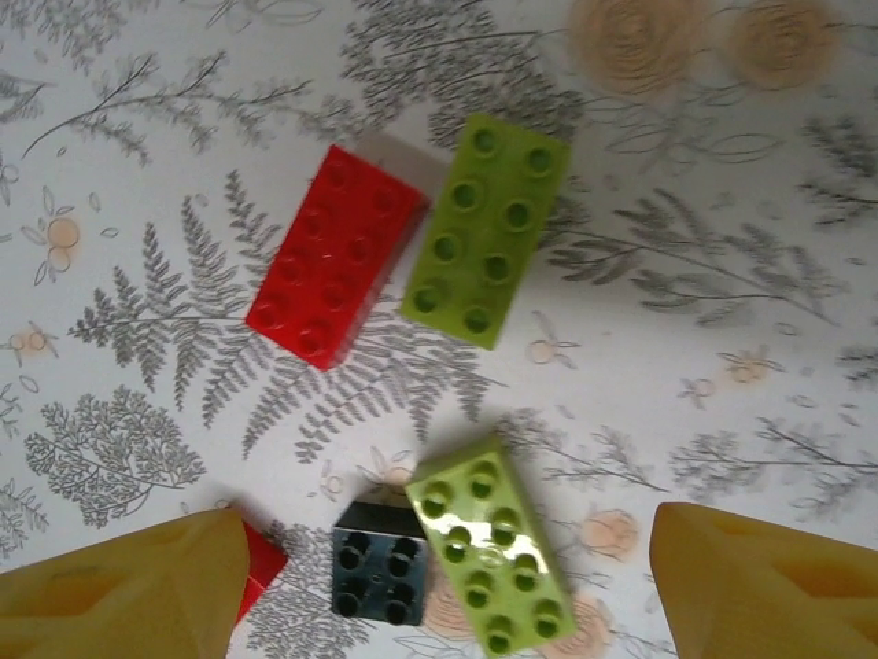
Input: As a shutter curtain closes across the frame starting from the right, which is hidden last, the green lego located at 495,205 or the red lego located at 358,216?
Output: the red lego
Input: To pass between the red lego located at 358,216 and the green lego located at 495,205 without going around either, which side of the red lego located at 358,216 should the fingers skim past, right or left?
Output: right
